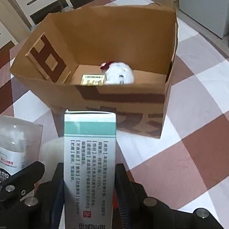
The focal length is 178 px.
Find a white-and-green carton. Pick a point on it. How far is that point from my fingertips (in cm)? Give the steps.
Where the fingertips would meet: at (91, 169), depth ≈ 12.9 cm
White-and-green carton: at (88, 178), depth ≈ 9.9 cm
Forward = object depth − fingertip depth = 9.9 − 12.9 = -3.0 cm
Right of the fingertips ≈ -0.1 cm
Down from the fingertips ≈ -0.3 cm
Straight-line distance = √(forward² + right² + down²) = √((-3.0)² + (-0.1)² + (-0.3)²) = 3.0 cm
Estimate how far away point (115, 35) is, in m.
0.285
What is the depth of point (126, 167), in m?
0.291
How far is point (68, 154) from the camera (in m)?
0.101
